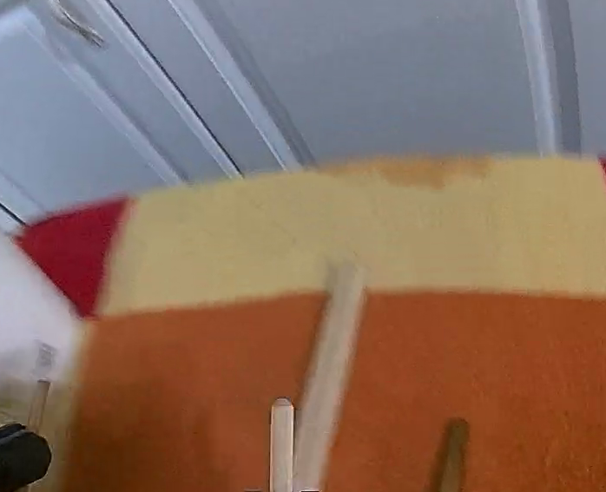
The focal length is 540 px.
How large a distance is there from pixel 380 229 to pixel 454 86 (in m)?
0.298

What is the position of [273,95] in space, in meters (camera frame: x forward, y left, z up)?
(0.535, 0.028, 0.156)

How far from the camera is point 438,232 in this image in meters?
0.219

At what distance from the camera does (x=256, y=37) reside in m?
0.475

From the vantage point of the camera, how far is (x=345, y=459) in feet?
0.578

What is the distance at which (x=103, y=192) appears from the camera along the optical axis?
73.9 cm

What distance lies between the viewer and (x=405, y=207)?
0.768ft

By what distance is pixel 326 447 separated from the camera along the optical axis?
7.05 inches

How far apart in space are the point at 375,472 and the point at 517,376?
0.196ft

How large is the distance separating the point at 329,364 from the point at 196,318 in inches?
3.08

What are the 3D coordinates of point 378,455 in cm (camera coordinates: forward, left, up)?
(17.2, -2.7, -7.1)

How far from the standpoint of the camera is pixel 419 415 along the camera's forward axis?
176mm

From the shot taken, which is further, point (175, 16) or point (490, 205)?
point (175, 16)

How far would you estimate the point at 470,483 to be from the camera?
15.4 cm

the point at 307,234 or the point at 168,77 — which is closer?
the point at 307,234

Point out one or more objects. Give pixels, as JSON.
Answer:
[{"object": "paler chopstick", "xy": [281, 444]}]

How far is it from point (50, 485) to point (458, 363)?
0.198 m
